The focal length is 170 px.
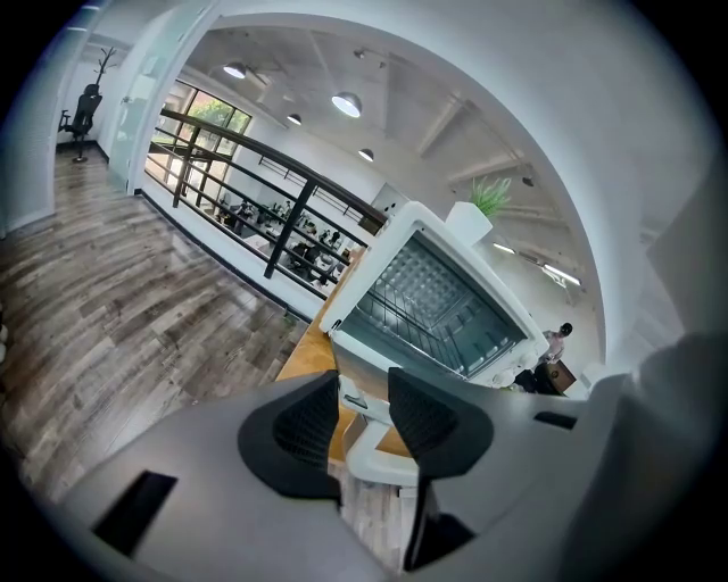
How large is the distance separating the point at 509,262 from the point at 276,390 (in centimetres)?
679.5

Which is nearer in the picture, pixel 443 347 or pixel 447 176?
pixel 443 347

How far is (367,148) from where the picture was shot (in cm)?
438.7

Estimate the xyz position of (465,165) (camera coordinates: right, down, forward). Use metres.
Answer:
(2.674, -3.132, 3.459)

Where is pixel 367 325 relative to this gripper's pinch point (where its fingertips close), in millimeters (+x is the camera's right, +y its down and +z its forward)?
(4, 19, 203)

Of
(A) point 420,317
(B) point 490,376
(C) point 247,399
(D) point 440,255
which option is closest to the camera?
(C) point 247,399

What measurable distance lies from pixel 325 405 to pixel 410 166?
6041mm

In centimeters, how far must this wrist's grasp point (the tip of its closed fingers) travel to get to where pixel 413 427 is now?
4.7

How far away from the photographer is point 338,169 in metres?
4.938

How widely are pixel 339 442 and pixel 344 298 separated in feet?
0.662

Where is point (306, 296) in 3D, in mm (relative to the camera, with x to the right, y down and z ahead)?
(-459, 77, 1387)

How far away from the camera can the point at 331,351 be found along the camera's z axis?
0.956 feet

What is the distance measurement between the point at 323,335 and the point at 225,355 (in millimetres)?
851

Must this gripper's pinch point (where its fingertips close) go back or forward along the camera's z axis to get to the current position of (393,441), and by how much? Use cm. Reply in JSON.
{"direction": "forward", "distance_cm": 10.1}

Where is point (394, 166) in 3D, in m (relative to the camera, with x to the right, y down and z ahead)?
(1.003, -3.734, 4.623)

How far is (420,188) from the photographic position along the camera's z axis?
4827 millimetres

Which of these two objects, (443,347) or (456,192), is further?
(456,192)

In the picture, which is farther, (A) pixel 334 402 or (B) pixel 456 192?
(B) pixel 456 192

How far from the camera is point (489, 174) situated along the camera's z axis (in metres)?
3.083

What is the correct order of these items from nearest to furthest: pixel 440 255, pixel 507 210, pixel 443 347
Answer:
pixel 440 255
pixel 443 347
pixel 507 210

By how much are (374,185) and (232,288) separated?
5464mm

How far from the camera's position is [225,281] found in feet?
3.613

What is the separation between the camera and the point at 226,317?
0.916 m

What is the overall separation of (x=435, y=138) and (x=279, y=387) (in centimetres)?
507.4

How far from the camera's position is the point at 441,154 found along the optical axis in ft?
12.036

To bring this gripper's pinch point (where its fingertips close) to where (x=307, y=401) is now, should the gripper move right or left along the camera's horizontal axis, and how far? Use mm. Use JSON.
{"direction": "left", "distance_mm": 32}

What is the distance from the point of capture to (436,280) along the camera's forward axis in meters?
0.477
